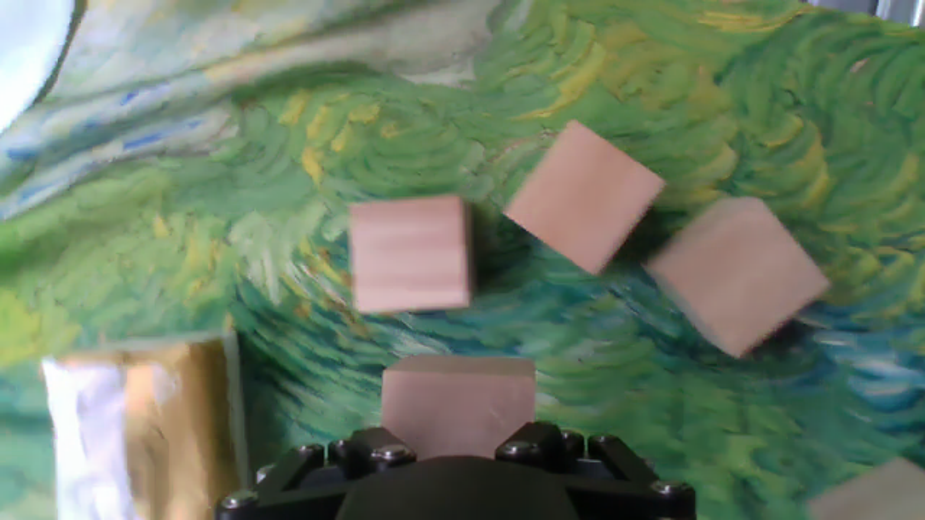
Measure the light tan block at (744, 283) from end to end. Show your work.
Real size ≈ 6.8 cm
Edge pixels: (692, 221), (780, 325)
Apparent size = sqrt((780 - 692)^2 + (325 - 221)^2) = 136 px
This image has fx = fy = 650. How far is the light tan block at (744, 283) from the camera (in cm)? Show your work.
Depth = focal length * real size / apparent size = 650 * 6.8 / 136 = 32.5 cm
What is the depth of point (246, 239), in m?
0.43
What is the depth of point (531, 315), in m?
0.41
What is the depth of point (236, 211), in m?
0.43
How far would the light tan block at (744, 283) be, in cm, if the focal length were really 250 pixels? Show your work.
Depth = focal length * real size / apparent size = 250 * 6.8 / 136 = 12.5 cm
